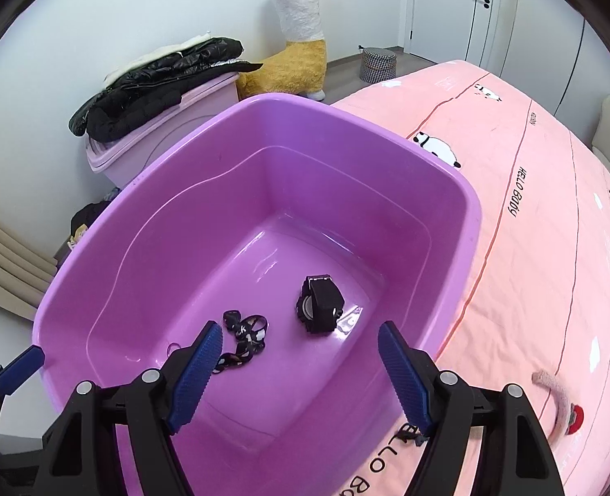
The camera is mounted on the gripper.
<question>Judge whether point (x=258, y=317) lies more than 50cm away from the camera. True or false?</question>
<answer>False</answer>
<question>Give the range difference of point (x=97, y=160) relative to point (x=199, y=194). Tell me briefly.</question>
<answer>Point (x=97, y=160) sits 36.9cm further back.</answer>
<question>Tell me the distance from the viewpoint to point (x=363, y=175). Tell me briefly.</question>
<answer>24.3cm.</answer>
<question>How far are point (x=258, y=317) and point (x=497, y=275) from each other? Tell me briefly.</question>
<answer>Best guess: 36.6cm.</answer>
<question>Looking at this photo, would you say point (x=321, y=369) is nearer to the camera than point (x=480, y=222)? True or false?</question>
<answer>False</answer>
<question>does point (x=497, y=275) sit further than 50cm away from the lens
True or false?</question>
<answer>False</answer>
<question>How far do you reckon point (x=480, y=222) is from point (x=97, y=160)? Tell me briefly.</question>
<answer>Just about 100.7cm.</answer>
